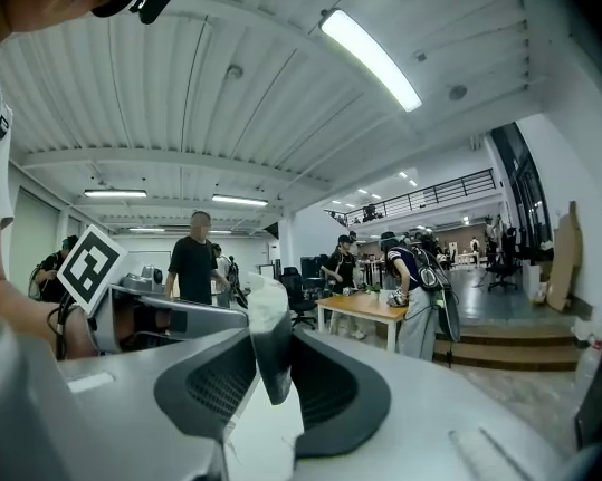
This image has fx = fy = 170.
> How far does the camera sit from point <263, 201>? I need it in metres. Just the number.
3.530
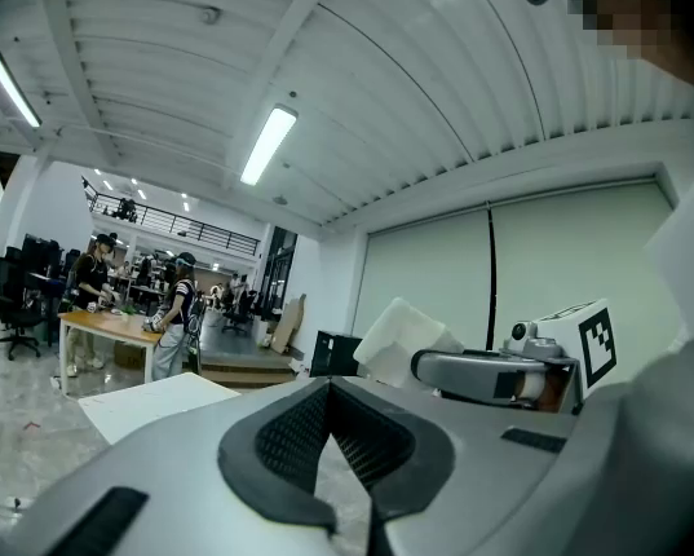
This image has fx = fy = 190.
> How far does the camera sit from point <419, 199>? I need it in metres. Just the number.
2.199
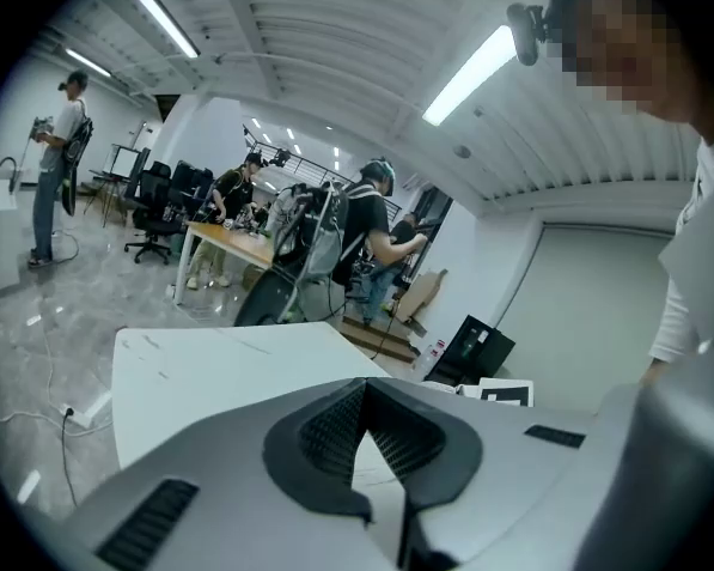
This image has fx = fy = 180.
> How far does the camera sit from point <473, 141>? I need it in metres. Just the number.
1.613
